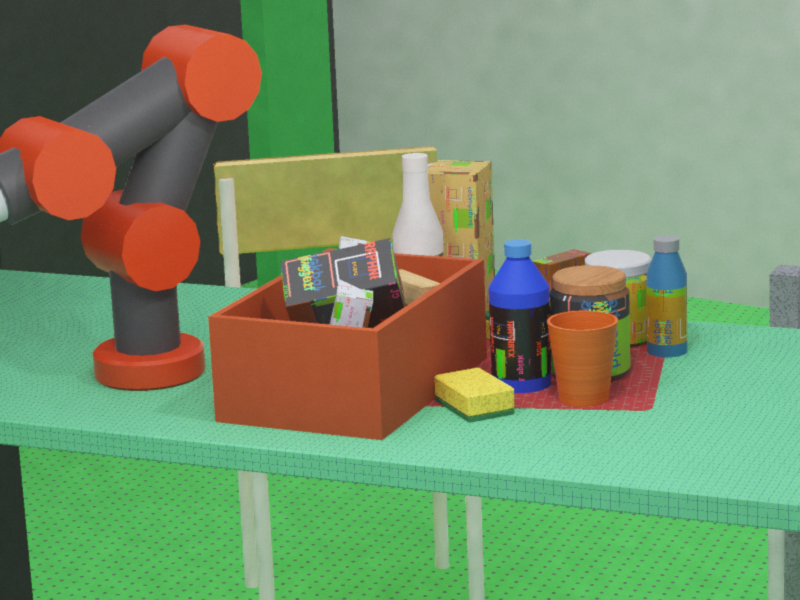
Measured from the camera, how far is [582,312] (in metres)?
2.41

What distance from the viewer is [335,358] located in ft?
7.53

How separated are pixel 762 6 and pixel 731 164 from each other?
0.45m

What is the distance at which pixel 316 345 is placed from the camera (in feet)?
7.55

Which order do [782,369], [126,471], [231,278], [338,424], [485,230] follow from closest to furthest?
[338,424]
[782,369]
[485,230]
[231,278]
[126,471]

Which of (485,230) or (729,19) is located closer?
(485,230)

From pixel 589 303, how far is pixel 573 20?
12.518ft

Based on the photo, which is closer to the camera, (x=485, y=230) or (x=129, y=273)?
(x=129, y=273)

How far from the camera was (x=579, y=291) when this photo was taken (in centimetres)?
242.1

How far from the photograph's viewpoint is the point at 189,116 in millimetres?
2473

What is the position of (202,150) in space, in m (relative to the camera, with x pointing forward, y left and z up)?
(2.493, 0.226, 0.171)

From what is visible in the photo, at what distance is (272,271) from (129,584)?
4.180ft

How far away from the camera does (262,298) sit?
2.44 meters

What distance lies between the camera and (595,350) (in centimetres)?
235.1

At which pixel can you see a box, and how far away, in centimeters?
(350, 267), 237.9 centimeters

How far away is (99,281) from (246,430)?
0.69 meters

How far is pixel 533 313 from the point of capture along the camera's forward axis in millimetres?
2408

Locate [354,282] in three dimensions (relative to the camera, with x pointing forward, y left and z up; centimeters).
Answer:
(236.4, 4.9, 1.9)
